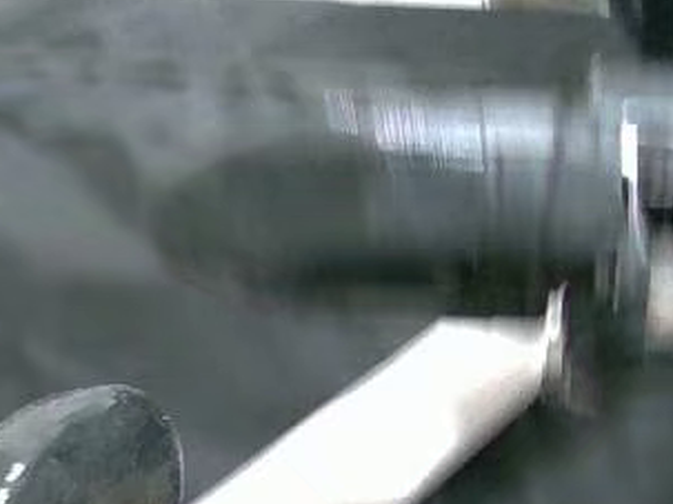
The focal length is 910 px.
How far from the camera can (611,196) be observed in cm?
12.8

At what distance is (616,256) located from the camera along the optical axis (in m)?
0.128

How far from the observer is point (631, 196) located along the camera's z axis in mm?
128

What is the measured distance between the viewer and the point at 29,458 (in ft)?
0.240

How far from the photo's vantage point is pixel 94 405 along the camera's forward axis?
86 millimetres

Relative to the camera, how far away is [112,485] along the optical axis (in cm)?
8.0

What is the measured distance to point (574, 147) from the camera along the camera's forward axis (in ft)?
0.422
